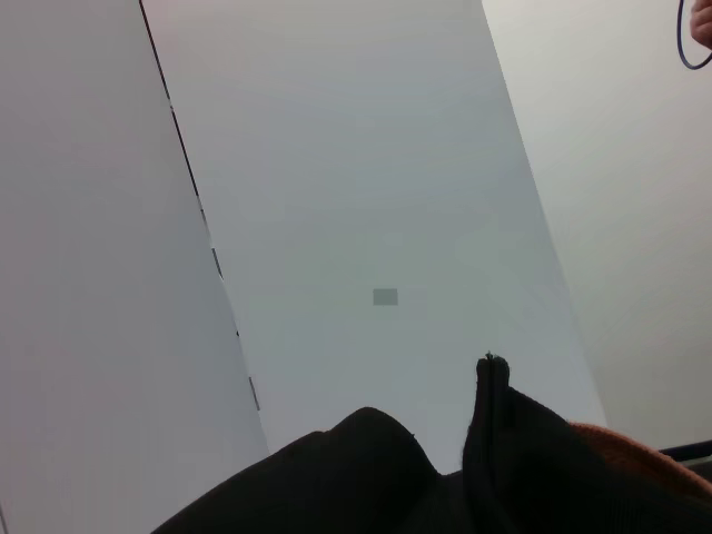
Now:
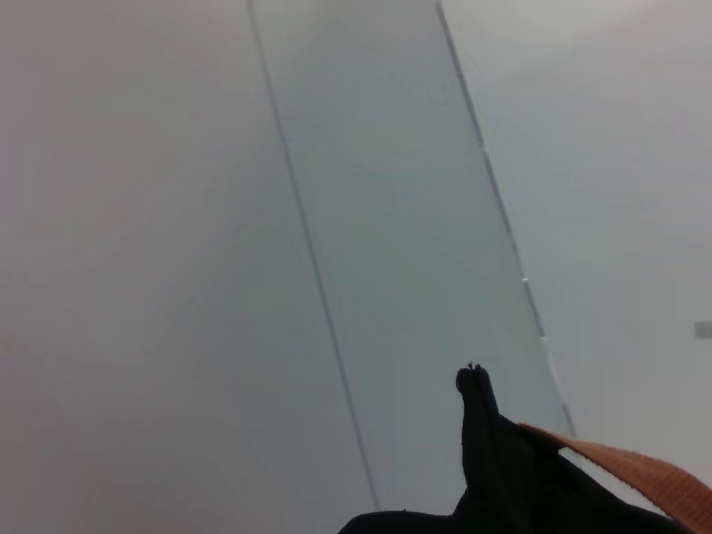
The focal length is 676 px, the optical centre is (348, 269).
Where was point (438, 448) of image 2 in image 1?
[102, 437]
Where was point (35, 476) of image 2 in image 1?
out of view
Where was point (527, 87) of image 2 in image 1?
[216, 19]
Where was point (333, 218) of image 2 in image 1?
out of view
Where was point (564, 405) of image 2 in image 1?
[252, 369]
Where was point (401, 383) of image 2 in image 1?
[52, 363]
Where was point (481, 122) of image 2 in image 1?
[164, 53]
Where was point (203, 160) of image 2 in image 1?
out of view
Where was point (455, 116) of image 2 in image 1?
[132, 41]
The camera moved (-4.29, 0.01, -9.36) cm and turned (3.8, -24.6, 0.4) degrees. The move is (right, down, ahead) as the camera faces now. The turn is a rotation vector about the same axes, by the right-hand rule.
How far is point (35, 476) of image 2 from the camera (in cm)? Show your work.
Match in image 1: out of view, so can't triangulate
Estimated depth: about 47.7 cm
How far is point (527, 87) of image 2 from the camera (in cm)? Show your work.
Match in image 1: (216, 19)
Lens distortion: small
Corrected for the turn = (216, 19) rotated by (-3.8, 24.6, -0.4) degrees = (509, 67)
Shift in y = 67 - 87 = -20 px
Pixels from centre = 67 - 269 = -202 px
Depth = (focal length * move down - pixels from centre * move ahead) / shift = (676 * 0.01 - (-202) * (-9.36)) / (-20) = (6.76 - 1890.72) / (-20) = -1883.96 / (-20) = 94.2 cm
